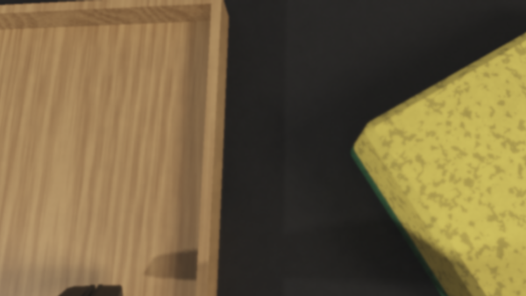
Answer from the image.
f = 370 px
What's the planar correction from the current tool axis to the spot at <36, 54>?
1.3 inches to the left and 2.7 inches up
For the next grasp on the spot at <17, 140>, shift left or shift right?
Left
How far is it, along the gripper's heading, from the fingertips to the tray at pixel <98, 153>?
1.2 inches
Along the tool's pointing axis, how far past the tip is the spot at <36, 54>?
2.0 inches
